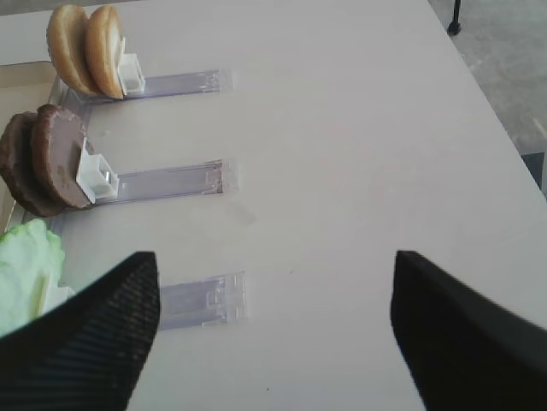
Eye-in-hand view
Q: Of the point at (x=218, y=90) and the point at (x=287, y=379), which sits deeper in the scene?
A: Of the point at (x=218, y=90) and the point at (x=287, y=379), the one with the larger depth is the point at (x=218, y=90).
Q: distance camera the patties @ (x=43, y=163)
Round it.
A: The patties @ (x=43, y=163) is at a depth of 32 cm.
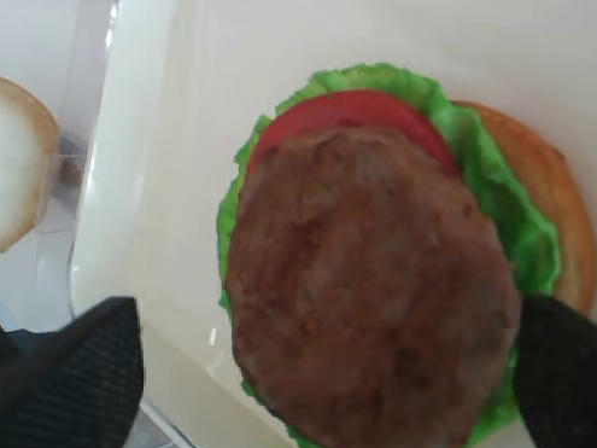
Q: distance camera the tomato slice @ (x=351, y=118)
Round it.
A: The tomato slice @ (x=351, y=118) is at a depth of 16 cm.
